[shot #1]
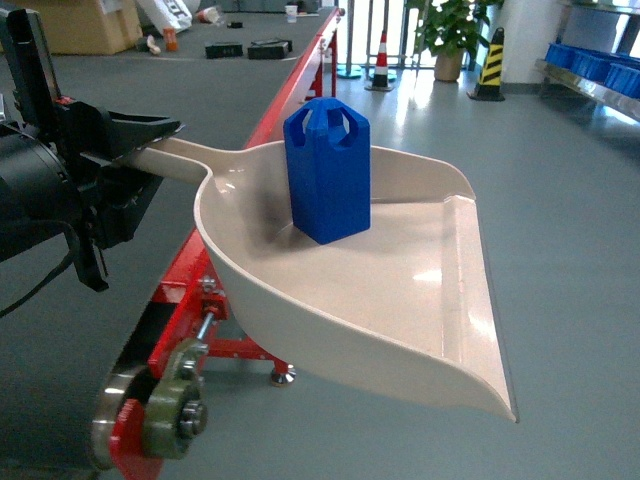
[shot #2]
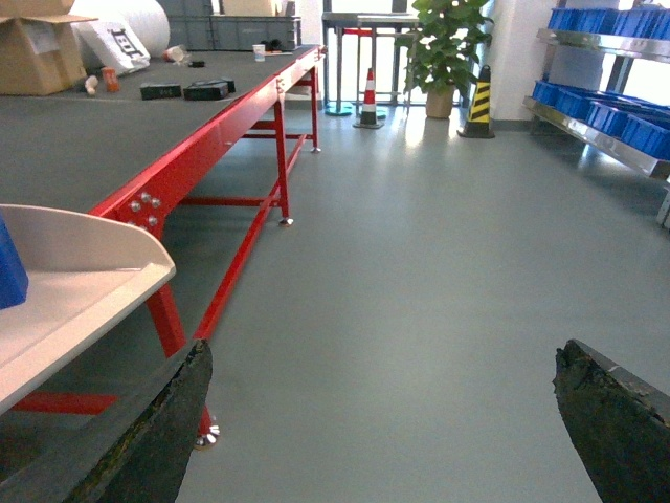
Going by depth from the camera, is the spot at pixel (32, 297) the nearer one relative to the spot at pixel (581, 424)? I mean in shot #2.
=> No
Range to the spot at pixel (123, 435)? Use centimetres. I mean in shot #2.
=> 6.8 centimetres
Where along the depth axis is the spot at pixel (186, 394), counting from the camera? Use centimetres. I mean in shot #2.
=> 8.5 centimetres
